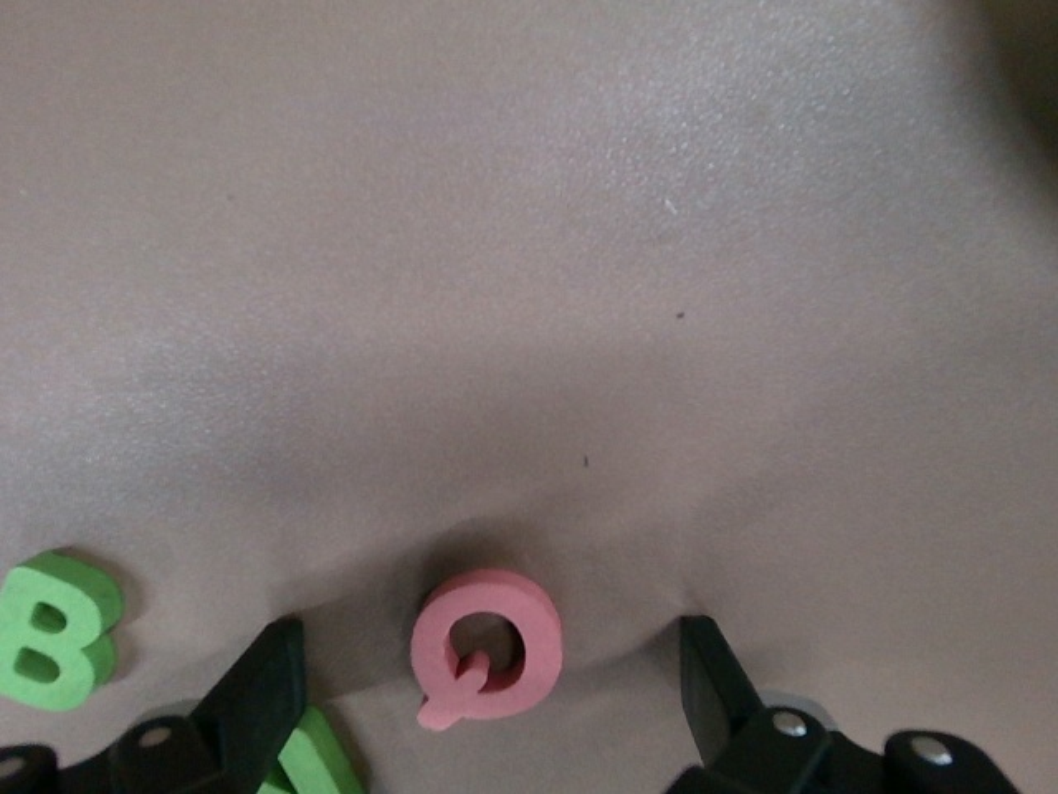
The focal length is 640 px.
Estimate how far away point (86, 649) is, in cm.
13.8
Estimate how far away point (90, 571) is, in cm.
14.0
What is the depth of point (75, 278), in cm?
13.1
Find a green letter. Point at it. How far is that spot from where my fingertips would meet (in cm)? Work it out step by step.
Where the fingertips would meet: pixel (490, 632), depth: about 16.4 cm
Green letter: pixel (60, 604), depth: about 13.5 cm
Ahead = object depth - fingertip depth = 13.5 - 16.4 = -2.9 cm
Right of the fingertips: about -9.0 cm
Down from the fingertips: about -1.6 cm
Total distance = sqrt(ahead^2 + right^2 + down^2) = sqrt((-2.9)^2 + (-9.0)^2 + (-1.6)^2) = 9.6 cm
